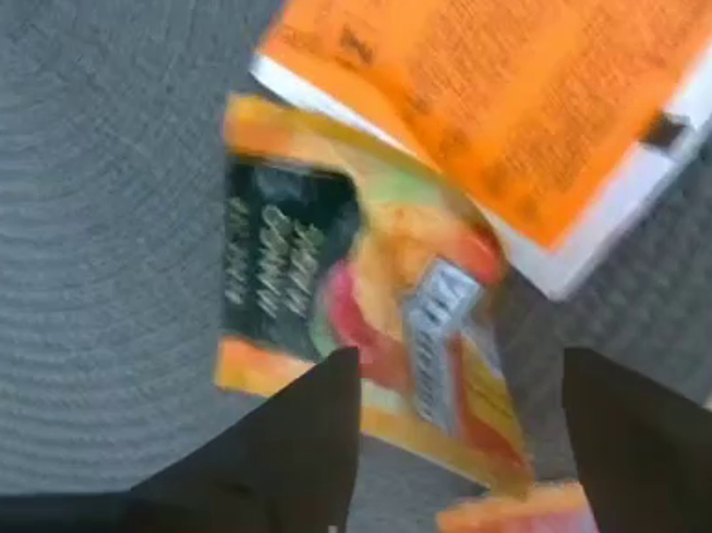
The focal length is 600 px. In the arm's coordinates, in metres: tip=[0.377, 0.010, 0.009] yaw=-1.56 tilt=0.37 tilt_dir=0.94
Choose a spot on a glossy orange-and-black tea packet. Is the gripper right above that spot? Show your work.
Glossy orange-and-black tea packet: at (353, 312)
Going straight down, the gripper lands at: (468, 372)
Gap right in the picture ≈ -0.026 m
Gap up in the picture ≈ 0.008 m
Picture right, in the arm's axes = (cos(yaw), sin(yaw)) = (cos(-1.56), sin(-1.56)) = (0.011, -1.000)
Picture up, in the arm's axes = (-sin(yaw), cos(yaw)) = (1.000, 0.011)
Move = gap right · picture right + gap up · picture up = -0.026 · (0.011, -1.000) + 0.008 · (1.000, 0.011) = (0.008, 0.026) m
New position = tip + move = (0.377, 0.010) + (0.008, 0.026) = (0.385, 0.036) m
Distance to move = √(0.008² + 0.026²) = 0.027 m
Lined up (within 0.02 m)? 0.027 ≥ 0.02, so no
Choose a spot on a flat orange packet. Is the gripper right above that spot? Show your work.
Flat orange packet: at (537, 65)
Going straight down, the gripper lands at: (468, 372)
Gap right in the picture ≈ 0.010 m
Gap up in the picture ≈ 0.056 m
Picture right, in the arm's axes = (cos(yaw), sin(yaw)) = (cos(-1.56), sin(-1.56)) = (0.011, -1.000)
Picture up, in the arm's axes = (-sin(yaw), cos(yaw)) = (1.000, 0.011)
Move = gap right · picture right + gap up · picture up = 0.010 · (0.011, -1.000) + 0.056 · (1.000, 0.011) = (0.056, -0.009) m
New position = tip + move = (0.377, 0.010) + (0.056, -0.009) = (0.433, 0.001) m
Distance to move = √(0.056² + (-0.009)²) = 0.057 m
Lined up (within 0.02 m)? 0.057 ≥ 0.02, so no
